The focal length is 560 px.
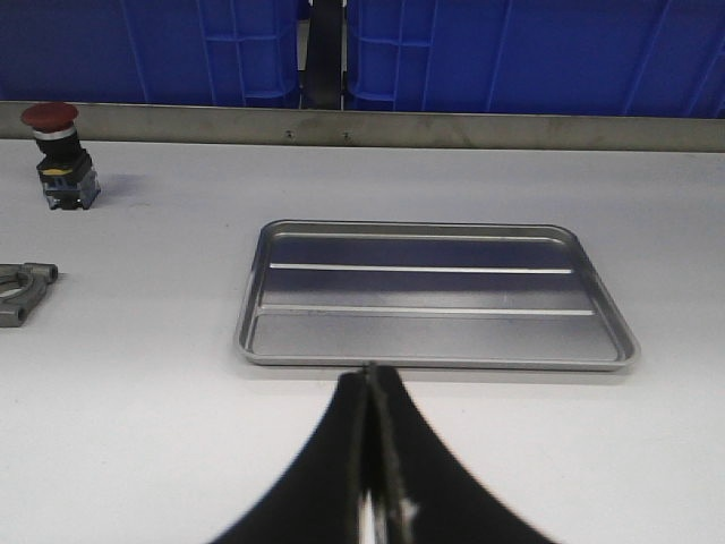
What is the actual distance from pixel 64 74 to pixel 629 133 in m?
0.552

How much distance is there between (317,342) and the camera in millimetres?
335

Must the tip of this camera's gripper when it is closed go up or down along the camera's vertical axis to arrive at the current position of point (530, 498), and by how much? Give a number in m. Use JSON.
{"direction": "down", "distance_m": 0.079}

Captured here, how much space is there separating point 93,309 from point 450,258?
244 mm

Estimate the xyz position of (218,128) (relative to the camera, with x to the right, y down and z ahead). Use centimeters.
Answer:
(-14.0, -13.0, 55.6)

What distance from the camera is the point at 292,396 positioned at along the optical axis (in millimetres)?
304

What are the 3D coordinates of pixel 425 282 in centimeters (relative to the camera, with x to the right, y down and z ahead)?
(4.6, 1.6, 38.5)

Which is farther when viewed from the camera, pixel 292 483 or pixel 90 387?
pixel 90 387

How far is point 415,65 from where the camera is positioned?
1.724 ft

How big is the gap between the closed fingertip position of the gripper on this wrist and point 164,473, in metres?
0.189

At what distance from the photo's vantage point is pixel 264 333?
33.9cm

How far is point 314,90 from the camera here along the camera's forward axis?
0.572m

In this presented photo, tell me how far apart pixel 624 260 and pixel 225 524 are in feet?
1.083

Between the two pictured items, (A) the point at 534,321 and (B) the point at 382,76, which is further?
(B) the point at 382,76

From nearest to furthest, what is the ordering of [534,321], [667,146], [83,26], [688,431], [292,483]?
1. [292,483]
2. [688,431]
3. [534,321]
4. [83,26]
5. [667,146]

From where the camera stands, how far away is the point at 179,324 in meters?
0.347

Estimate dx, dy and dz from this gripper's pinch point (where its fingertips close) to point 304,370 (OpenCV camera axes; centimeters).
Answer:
(-3.4, 3.1, 20.3)

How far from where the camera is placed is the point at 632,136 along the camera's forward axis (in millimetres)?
568

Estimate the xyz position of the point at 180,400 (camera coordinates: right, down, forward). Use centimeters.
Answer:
(-9.5, 7.5, 29.9)

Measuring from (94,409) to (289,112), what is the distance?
344mm

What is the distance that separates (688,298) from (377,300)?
0.212 meters

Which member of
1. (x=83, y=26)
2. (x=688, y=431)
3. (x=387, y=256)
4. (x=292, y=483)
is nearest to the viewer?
(x=292, y=483)

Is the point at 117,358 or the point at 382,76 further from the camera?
the point at 382,76

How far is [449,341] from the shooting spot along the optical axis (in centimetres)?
33.9

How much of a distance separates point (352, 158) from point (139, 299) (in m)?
0.260

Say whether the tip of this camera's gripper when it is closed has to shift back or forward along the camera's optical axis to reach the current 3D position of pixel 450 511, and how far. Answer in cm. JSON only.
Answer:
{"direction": "back", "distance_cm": 5.0}

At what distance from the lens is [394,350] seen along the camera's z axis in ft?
1.088
